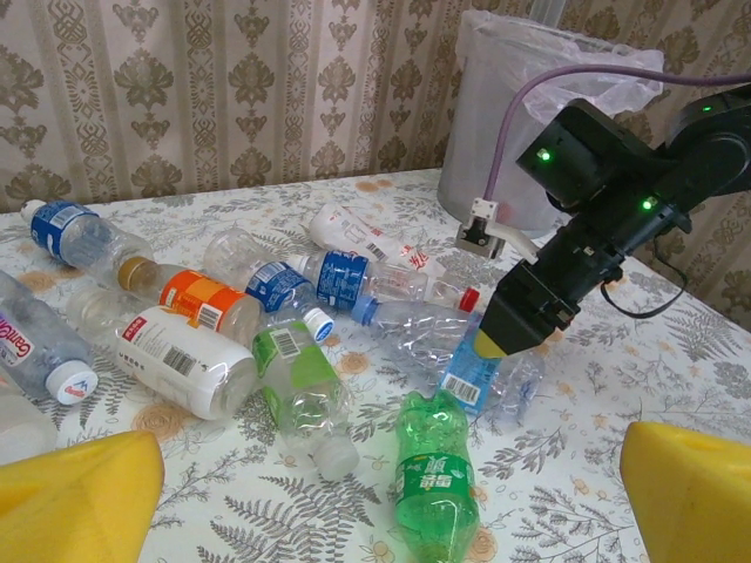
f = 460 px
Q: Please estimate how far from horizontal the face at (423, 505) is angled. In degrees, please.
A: 49°
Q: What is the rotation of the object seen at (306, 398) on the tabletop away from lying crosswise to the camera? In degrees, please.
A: 55°
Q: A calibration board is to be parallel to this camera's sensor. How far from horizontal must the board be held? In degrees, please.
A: 53°
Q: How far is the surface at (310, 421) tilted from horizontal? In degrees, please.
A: 44°
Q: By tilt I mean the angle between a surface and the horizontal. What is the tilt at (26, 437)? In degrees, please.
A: 78°
